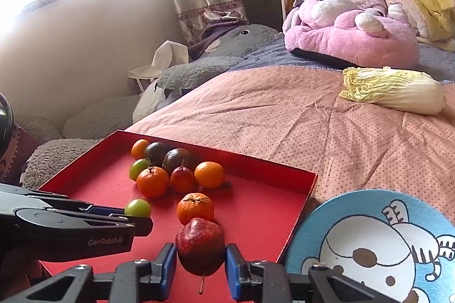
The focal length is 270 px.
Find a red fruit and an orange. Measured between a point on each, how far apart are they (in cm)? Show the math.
Red fruit: at (200, 243), depth ≈ 12.9 cm
Orange: at (196, 204), depth ≈ 27.2 cm
Offset in the image plane ≈ 1.1 cm
Depth offset = 27.2 - 12.9 = 14.3 cm
Distance = √(offset in the image plane² + depth offset²) = √(1.1² + 14.3²) = 14.3 cm
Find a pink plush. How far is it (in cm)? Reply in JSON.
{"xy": [327, 24], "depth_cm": 52.5}
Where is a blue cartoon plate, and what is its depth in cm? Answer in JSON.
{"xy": [389, 241], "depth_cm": 22.2}
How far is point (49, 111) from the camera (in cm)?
108.5
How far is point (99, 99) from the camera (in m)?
1.262
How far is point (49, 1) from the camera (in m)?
0.898
